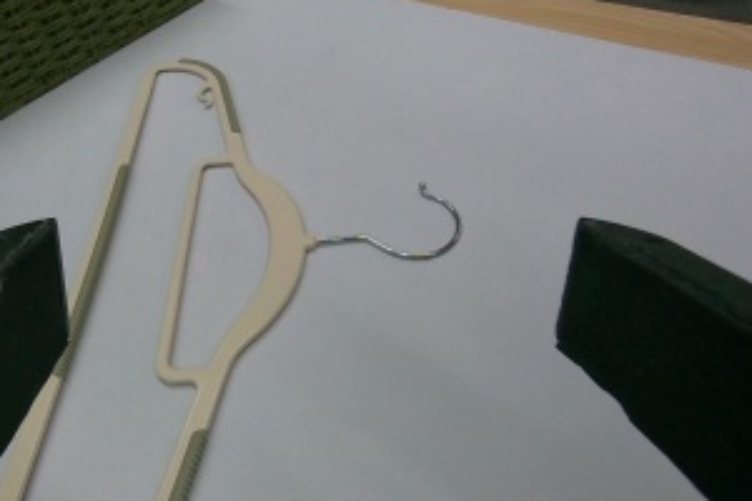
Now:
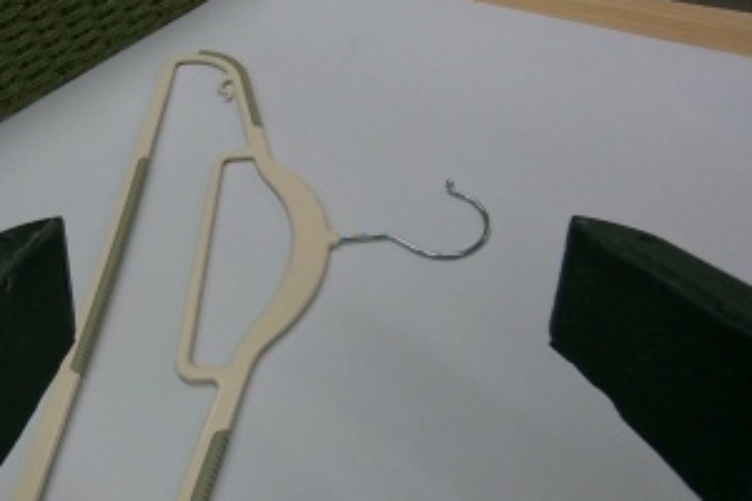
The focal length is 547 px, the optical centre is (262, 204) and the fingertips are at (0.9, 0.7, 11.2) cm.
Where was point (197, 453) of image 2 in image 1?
[176, 453]
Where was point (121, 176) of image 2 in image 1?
[102, 183]
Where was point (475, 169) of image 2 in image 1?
[447, 171]
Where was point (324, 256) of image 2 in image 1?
[301, 259]
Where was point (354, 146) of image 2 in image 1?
[331, 151]
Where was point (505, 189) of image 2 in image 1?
[479, 191]
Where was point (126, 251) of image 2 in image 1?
[107, 256]
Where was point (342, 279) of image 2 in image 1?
[319, 280]
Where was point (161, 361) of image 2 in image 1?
[141, 364]
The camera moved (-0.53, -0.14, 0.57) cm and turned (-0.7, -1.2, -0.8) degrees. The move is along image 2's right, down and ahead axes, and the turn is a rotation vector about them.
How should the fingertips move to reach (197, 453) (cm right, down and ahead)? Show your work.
Same point in image 1: (176, 453)
Lens distortion: small
Without the rotation = (176, 453) rotated by (0.7, 1.2, 0.8) degrees = (185, 443)
Shift in x = 185 − 197 = -12 px
Pixels from centre = 185 − 262 = -77 px
Depth = (focal length × move right − pixels from centre × move ahead) / shift = (547 × (-0.53) − (-77) × 0.57) / (-12) = (-289.91 − (-43.89)) / (-12) = -246.02 / (-12) = 20.5 cm
Right of the camera = (x − centre x) × depth / focal length = (197 − 262) × 20.5 / 547 = -2.4 cm
Down from the camera = (y − centre y) × depth / focal length = (453 − 204) × 20.5 / 547 = 9.3 cm
From the fingertips = (right, down, depth) − fingertips = (-2.4, 9.3, 20.5) − (0.9, 0.7, 11.2) = (-3.3, 8.6, 9.3) cm
Would the fingertips close on that exact spot? no
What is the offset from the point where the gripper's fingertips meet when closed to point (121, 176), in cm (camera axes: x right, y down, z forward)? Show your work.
Same point in image 1: (102, 183)
Lens distortion: small
Without the rotation = (102, 183) rotated by (0.7, 1.2, 0.8) degrees = (115, 174)
Shift in x = 115 − 121 = -6 px, too small to triangulate
Estimated depth ≈ 35.0 cm
Right of the camera = (x − centre x) × depth / focal length = (121 − 262) × 35.0 / 547 = -9.0 cm
Down from the camera = (y − centre y) × depth / focal length = (176 − 204) × 35.0 / 547 = -1.8 cm
From the fingertips = (right, down, depth) − fingertips = (-9.0, -1.8, 35.0) − (0.9, 0.7, 11.2) = (-9.9, -2.5, 23.8) cm
Would the fingertips close on that exact spot? no
